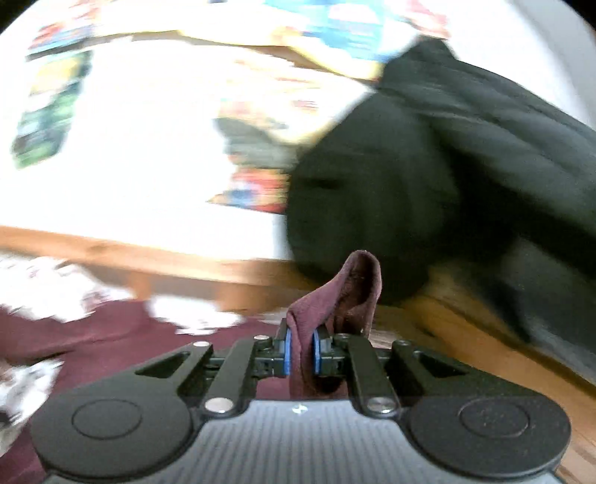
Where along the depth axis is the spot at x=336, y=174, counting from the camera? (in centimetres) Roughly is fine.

roughly 26 centimetres

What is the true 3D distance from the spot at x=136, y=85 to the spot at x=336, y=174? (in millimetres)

roughly 507 millimetres

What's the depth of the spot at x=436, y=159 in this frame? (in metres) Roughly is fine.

roughly 0.22 metres

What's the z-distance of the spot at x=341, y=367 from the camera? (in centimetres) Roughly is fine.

roughly 9 centimetres

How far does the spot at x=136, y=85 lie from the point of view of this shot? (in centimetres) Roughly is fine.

roughly 42 centimetres

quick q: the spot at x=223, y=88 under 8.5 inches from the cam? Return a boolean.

false

